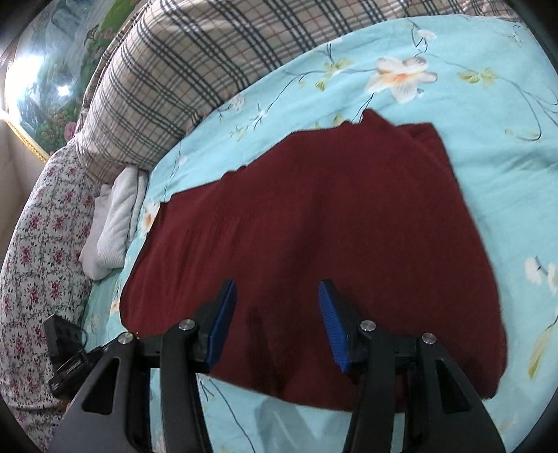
estimated depth of point [198, 124]	18 inches
point [208, 69] vs point [174, 106] closest	point [208, 69]
point [271, 150] distance from lens	9 inches
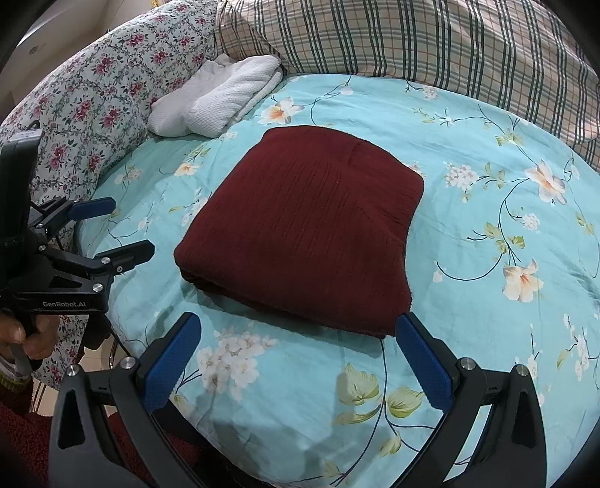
estimated depth of point [444, 155]	12 inches
point [324, 427] vs point [128, 166] closest	point [324, 427]
point [456, 130] distance from lens	13 inches
